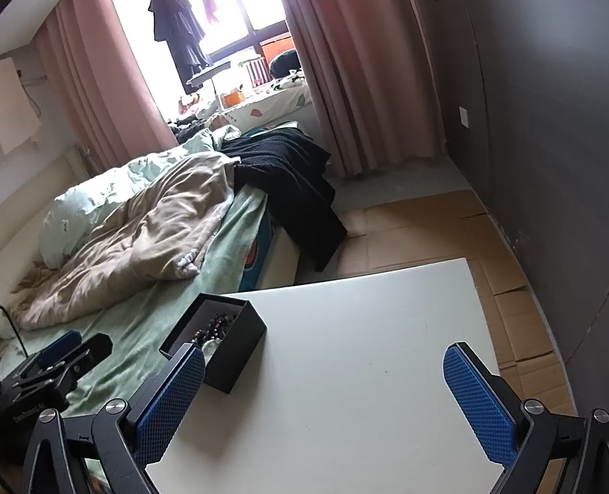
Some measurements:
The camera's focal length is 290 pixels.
1. Could you estimate how far pixel (258, 77) is from the camera?
[A] 3641 mm [B] 2129 mm
[B] 2129 mm
2. Could you estimate how far pixel (391, 134) is from the camera?
[A] 1494 mm [B] 859 mm [C] 494 mm
[A] 1494 mm
3. Could you estimate how far pixel (255, 267) is from the camera?
[A] 5059 mm [B] 785 mm [C] 2718 mm [D] 1461 mm
[B] 785 mm
4. Could you estimate how far pixel (534, 300) is from the camera?
[A] 1508 mm [B] 1000 mm [C] 664 mm
[C] 664 mm
